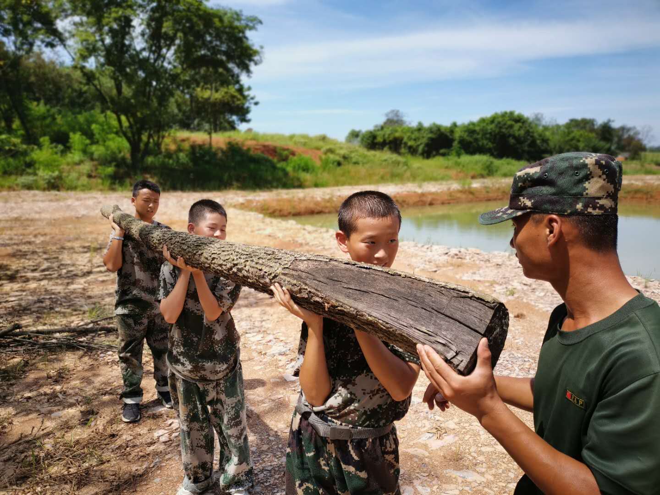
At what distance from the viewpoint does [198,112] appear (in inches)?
1161

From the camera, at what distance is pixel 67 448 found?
10.2ft

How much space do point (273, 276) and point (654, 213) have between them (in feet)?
74.3

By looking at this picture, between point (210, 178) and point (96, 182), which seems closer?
point (96, 182)

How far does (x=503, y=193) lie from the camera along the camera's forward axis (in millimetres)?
24766

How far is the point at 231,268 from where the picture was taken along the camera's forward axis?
2129 mm

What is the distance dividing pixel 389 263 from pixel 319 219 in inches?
622

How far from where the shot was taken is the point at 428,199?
893 inches

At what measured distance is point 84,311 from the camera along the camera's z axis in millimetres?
5824

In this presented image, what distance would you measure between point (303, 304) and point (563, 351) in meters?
0.92

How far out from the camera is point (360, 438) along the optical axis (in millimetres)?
1638

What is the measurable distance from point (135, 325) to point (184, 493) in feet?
4.88

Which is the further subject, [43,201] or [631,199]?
[631,199]

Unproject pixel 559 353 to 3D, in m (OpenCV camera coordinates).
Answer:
(0.73, 0.34, 1.35)

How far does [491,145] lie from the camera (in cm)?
4350

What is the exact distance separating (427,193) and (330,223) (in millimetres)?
8963

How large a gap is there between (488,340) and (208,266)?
4.94 feet

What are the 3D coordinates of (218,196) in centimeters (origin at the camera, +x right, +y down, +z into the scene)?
(-500, -228, 1906)

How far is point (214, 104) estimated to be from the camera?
94.7 ft

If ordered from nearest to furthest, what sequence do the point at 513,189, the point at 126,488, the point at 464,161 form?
the point at 513,189, the point at 126,488, the point at 464,161

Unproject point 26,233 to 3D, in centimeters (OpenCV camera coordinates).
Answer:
(-798, -37, 1112)

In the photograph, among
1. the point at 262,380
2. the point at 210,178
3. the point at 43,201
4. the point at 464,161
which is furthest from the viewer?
the point at 464,161

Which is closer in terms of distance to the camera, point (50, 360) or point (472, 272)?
point (50, 360)
